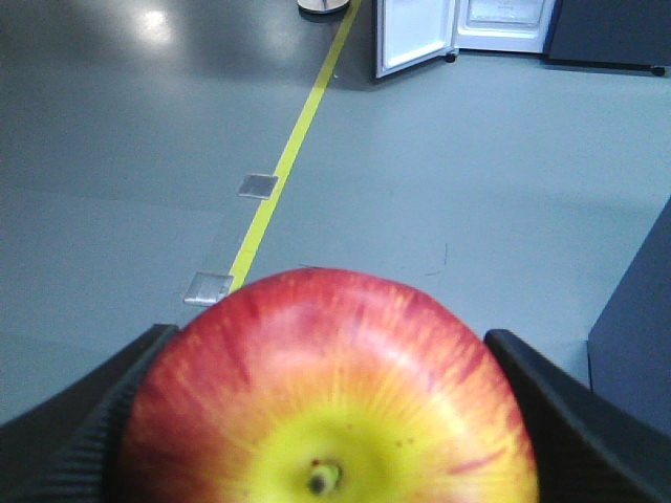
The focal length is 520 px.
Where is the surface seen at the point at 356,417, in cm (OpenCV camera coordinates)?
(0.4, 3.1, 8.7)

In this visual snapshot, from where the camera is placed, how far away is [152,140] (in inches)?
79.74

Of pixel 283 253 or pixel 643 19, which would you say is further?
pixel 643 19

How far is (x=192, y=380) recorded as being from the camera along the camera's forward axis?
0.090 metres

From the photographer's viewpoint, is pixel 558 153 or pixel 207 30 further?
pixel 207 30

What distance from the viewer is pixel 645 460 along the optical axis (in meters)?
0.073

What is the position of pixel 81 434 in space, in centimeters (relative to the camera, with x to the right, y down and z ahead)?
(-3.7, 2.9, 7.6)

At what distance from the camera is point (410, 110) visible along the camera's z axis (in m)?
2.025

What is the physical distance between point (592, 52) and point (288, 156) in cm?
127.8

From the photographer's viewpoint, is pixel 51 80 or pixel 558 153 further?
pixel 51 80

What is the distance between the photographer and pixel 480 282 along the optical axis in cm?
146.6

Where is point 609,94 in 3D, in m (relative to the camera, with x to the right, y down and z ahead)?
(1.045, -0.536, 1.988)

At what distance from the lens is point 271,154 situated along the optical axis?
191.3 cm

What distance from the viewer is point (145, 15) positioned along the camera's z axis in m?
2.755

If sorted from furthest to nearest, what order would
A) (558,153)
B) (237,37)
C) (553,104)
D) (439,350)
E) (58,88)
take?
1. (237,37)
2. (58,88)
3. (553,104)
4. (558,153)
5. (439,350)

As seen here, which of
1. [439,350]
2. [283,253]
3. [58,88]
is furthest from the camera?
[58,88]

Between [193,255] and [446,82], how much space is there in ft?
4.077

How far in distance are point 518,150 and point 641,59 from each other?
71.2 centimetres

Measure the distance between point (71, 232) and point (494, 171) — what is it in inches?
56.09

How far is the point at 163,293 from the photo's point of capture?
1.524m

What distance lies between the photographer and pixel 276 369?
0.291 feet

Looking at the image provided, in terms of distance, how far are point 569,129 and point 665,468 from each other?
2.012m

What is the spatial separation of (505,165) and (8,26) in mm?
2683
